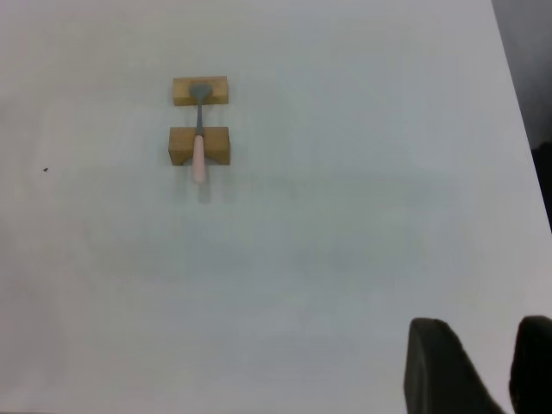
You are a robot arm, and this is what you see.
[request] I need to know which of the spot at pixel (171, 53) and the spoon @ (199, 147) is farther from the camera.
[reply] spot at pixel (171, 53)
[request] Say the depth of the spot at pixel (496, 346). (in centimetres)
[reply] 46.9
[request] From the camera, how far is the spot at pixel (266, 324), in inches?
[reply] 18.6
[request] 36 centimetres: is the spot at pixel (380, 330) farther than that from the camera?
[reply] yes
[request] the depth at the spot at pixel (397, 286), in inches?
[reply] 19.4
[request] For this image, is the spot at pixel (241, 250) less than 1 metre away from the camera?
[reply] yes
